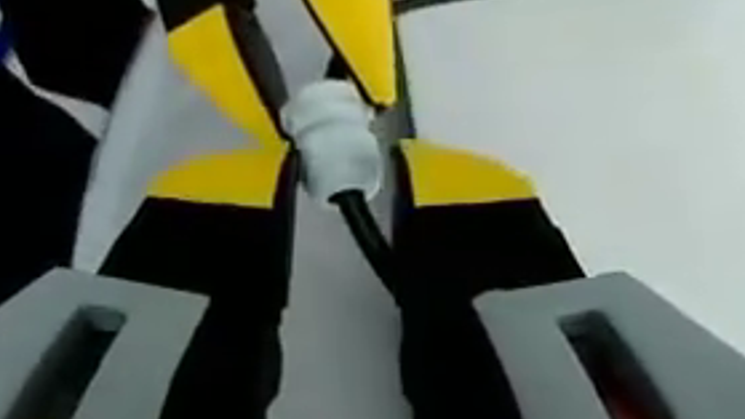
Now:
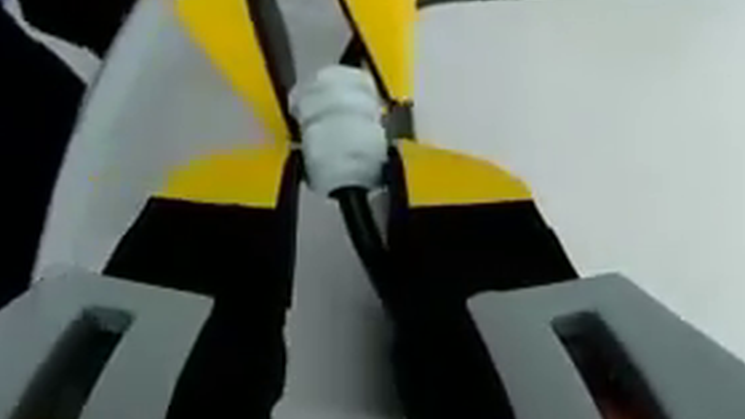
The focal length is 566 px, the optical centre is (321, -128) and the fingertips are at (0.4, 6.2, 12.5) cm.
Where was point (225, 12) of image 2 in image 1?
[212, 44]
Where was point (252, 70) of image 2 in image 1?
[242, 94]
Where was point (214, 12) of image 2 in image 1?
[203, 45]
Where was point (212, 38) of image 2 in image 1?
[203, 71]
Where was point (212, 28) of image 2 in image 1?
[202, 61]
